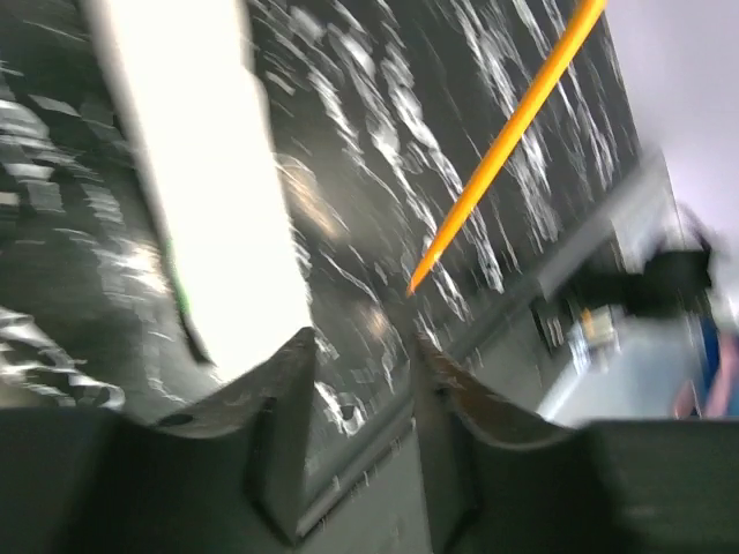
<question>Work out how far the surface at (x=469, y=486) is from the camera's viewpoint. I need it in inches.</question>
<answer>approximately 2.7 in</answer>
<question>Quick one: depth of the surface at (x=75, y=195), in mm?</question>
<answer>approximately 254 mm</answer>
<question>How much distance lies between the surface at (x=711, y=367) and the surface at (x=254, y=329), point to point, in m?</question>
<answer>approximately 0.853 m</answer>
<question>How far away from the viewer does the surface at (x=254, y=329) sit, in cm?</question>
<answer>approximately 28.3 cm</answer>
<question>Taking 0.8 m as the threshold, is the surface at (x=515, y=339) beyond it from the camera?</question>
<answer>no</answer>
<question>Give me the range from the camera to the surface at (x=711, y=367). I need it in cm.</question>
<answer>approximately 78.8 cm</answer>
